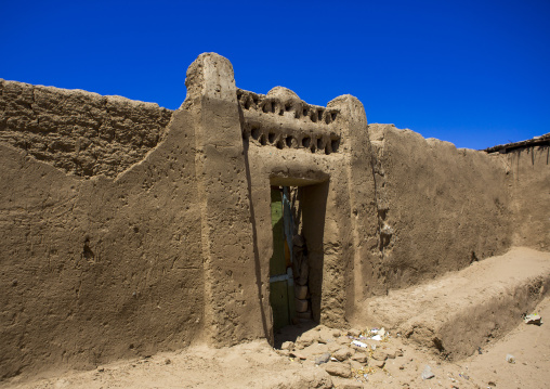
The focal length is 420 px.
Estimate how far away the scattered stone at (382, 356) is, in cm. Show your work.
Opposite edges: (372, 354), (396, 356)
Physical size ≈ 25.9 cm
Size in the image = √((396 − 372)² + (356 − 354)²) = 24 px
Depth = focal length × physical size ÷ size in the image = 420 × 25.9 ÷ 24 = 453.2 cm
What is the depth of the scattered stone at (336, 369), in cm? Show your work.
Opposite edges: (323, 366), (351, 372)
Physical size ≈ 28.5 cm
Size in the image = √((351 − 323)² + (372 − 366)²) = 29 px
Depth = focal length × physical size ÷ size in the image = 420 × 28.5 ÷ 29 = 412.8 cm
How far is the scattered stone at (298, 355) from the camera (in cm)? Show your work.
Opposite edges: (288, 352), (306, 358)
Physical size ≈ 20.3 cm
Size in the image = √((306 − 288)² + (358 − 352)²) = 19 px
Depth = focal length × physical size ÷ size in the image = 420 × 20.3 ÷ 19 = 448.7 cm
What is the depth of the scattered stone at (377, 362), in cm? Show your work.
Opposite edges: (368, 362), (384, 364)
Physical size ≈ 17.7 cm
Size in the image = √((384 − 368)² + (364 − 362)²) = 16 px
Depth = focal length × physical size ÷ size in the image = 420 × 17.7 ÷ 16 = 464.6 cm
